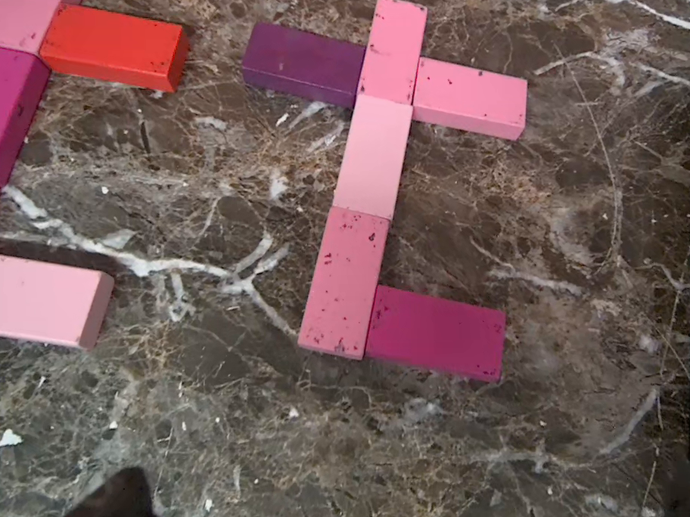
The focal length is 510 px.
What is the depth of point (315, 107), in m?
0.271
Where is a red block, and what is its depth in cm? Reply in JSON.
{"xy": [120, 48], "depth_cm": 25.0}
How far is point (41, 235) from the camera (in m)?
0.230
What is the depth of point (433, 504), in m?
0.217
